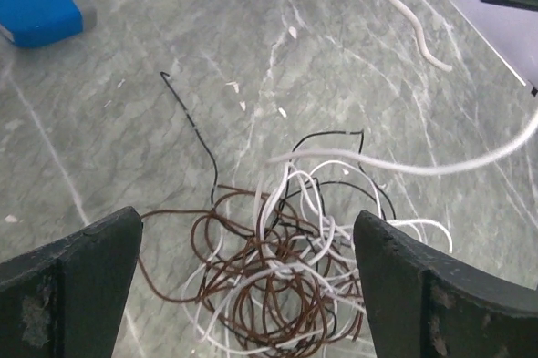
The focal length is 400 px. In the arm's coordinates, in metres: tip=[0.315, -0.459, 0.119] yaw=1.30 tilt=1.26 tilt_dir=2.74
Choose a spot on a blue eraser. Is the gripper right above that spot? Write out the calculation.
Blue eraser: at (41, 7)
Spot straight below the gripper: (185, 254)
Gap right in the image: about -0.101 m
Gap up in the image: about 0.131 m
Image right, in the arm's axes = (cos(yaw), sin(yaw)) = (cos(1.30), sin(1.30)) = (0.267, 0.964)
Image up, in the arm's axes = (-sin(yaw), cos(yaw)) = (-0.964, 0.267)
Move = gap right * image right + gap up * image up = -0.101 * (0.267, 0.964) + 0.131 * (-0.964, 0.267) = (-0.153, -0.062) m
New position = tip + move = (0.315, -0.459) + (-0.153, -0.062) = (0.162, -0.521) m
Length of the move = sqrt((-0.153)^2 + (-0.062)^2) = 0.165 m
Lined up (within 0.02 m)? 0.165 >= 0.02, so no
